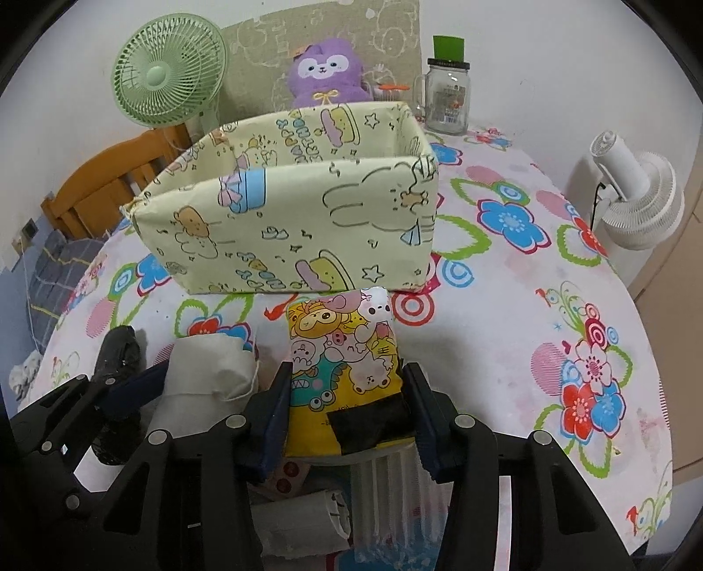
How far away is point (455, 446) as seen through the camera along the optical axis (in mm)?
69

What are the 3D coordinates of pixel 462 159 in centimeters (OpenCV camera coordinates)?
(15.7, -19.7, 31.5)

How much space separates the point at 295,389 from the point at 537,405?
0.140 meters

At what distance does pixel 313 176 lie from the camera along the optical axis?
4.51 inches

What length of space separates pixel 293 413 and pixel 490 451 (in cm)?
7.2

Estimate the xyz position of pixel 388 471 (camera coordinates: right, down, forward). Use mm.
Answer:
(20, 88, 119)

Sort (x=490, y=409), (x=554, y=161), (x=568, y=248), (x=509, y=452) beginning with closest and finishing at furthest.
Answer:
(x=509, y=452) → (x=490, y=409) → (x=568, y=248) → (x=554, y=161)

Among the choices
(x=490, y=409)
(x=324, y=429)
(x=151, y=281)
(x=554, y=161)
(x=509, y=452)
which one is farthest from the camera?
(x=554, y=161)

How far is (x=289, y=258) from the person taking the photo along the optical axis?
6.30 inches

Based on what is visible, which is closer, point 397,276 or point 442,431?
point 442,431

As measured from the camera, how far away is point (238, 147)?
0.771 feet

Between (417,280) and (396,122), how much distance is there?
15.7 cm

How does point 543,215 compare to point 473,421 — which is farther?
point 543,215

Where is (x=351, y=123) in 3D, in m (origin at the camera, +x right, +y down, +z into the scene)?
(0.002, -0.166, 0.214)

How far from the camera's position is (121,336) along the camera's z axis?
0.519 ft

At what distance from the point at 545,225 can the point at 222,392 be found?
31.0 cm

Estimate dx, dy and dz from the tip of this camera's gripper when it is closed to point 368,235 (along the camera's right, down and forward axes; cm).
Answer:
(0.9, -7.2, 1.5)

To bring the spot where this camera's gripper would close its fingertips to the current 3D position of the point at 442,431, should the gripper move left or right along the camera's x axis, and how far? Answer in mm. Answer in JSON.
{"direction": "right", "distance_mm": 27}

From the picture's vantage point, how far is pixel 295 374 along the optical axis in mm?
107

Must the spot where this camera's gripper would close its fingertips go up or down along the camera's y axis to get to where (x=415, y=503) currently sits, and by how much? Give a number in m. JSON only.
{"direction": "down", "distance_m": 0.066}

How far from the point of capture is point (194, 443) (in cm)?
6.7

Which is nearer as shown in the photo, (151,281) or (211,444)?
(211,444)

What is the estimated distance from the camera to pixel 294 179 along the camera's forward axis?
0.380 ft

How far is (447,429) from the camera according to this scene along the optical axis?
73 millimetres

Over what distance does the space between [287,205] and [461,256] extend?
0.471 ft

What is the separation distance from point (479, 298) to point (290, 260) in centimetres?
13.2

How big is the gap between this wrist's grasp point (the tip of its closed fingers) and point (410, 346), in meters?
0.050
